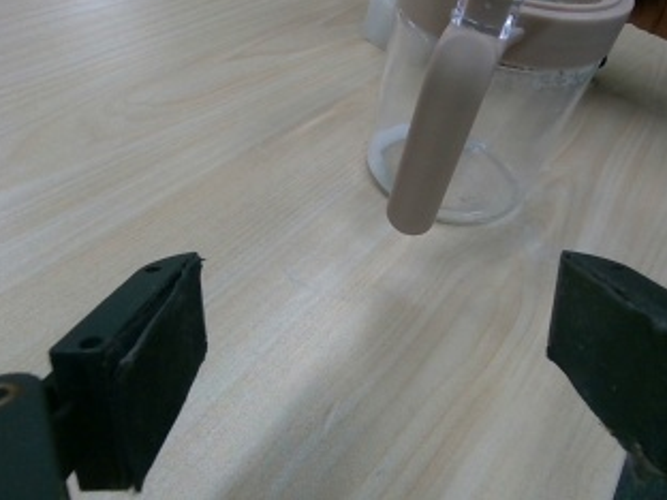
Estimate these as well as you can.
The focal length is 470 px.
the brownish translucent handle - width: 0.017 metres
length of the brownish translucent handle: 0.067 metres
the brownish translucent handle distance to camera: 0.127 metres
